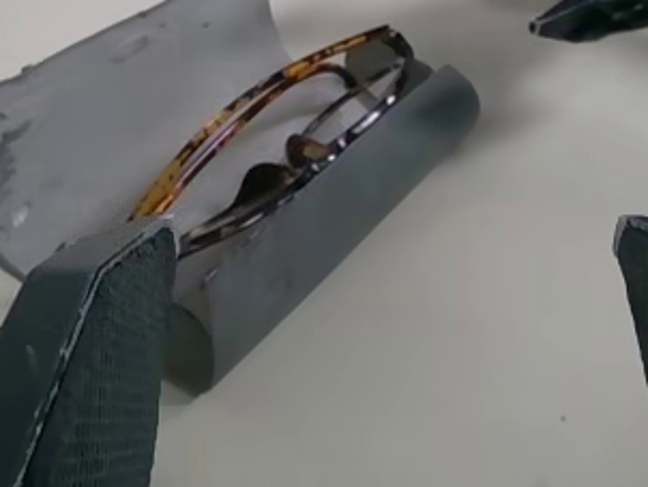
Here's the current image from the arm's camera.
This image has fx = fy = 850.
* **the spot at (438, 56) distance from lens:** 36.3 cm
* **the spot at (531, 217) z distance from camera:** 29.0 cm
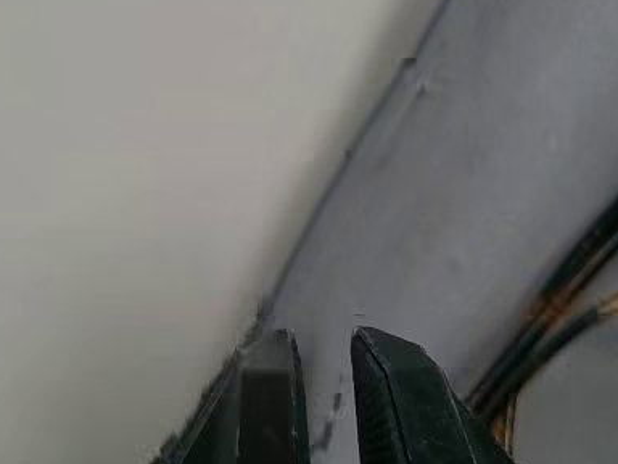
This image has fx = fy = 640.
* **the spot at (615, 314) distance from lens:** 12.8 cm
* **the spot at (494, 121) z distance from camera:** 13.7 cm
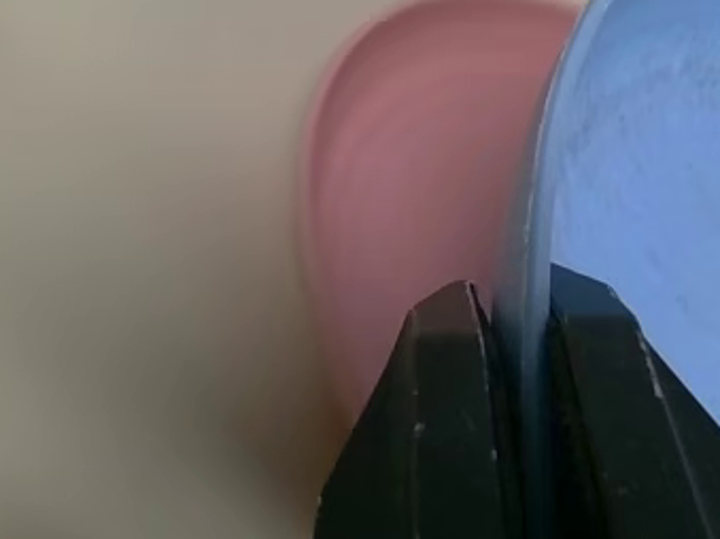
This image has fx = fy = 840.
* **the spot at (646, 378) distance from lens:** 7.0 cm
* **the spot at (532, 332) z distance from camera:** 7.6 cm
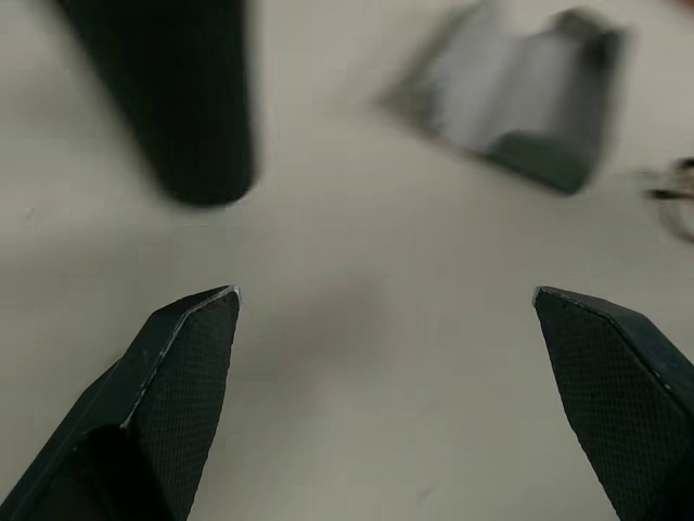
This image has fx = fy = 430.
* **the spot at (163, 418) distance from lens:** 6.3 cm
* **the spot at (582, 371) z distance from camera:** 8.1 cm
